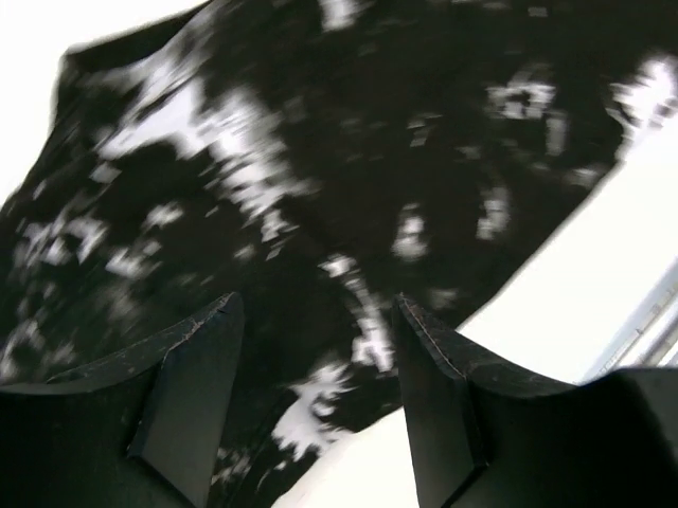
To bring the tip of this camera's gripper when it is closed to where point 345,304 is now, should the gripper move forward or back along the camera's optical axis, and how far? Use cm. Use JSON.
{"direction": "forward", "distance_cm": 9.9}

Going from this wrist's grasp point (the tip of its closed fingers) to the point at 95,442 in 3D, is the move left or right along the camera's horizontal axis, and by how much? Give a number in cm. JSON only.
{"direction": "left", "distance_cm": 2.9}

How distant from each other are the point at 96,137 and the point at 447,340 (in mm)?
213

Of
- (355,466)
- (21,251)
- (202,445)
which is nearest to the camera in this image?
(202,445)

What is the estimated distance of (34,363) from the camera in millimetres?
209

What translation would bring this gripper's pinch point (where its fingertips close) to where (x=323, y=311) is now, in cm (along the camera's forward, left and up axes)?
(9.6, -0.1, -1.5)

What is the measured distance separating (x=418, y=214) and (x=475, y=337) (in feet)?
0.30

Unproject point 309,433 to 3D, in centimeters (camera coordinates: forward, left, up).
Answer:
(25.7, 1.3, -10.9)

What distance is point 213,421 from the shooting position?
116 millimetres

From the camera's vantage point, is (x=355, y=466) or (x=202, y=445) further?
(x=355, y=466)

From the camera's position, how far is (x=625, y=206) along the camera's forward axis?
11.29 inches

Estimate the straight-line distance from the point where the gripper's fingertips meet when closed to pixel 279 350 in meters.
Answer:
0.10

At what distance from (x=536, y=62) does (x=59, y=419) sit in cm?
30.6

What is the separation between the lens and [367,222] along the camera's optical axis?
24.8 centimetres

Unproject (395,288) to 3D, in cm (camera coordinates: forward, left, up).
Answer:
(25.5, -4.0, -1.9)

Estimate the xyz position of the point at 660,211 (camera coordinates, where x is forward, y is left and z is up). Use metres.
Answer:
(0.291, -0.233, 0.033)

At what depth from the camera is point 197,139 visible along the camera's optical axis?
225 millimetres

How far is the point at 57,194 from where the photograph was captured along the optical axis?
0.700 ft

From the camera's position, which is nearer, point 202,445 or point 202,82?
point 202,445

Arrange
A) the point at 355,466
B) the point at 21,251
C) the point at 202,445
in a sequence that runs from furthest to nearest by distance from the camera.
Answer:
the point at 355,466
the point at 21,251
the point at 202,445

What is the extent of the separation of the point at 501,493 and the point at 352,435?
222 millimetres

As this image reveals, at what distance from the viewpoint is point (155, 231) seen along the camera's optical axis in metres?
0.22

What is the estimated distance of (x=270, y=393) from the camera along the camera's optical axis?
243 millimetres

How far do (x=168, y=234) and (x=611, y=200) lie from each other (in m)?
0.29

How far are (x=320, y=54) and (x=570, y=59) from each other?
0.16 m

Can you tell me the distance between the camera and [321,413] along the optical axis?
0.822 ft
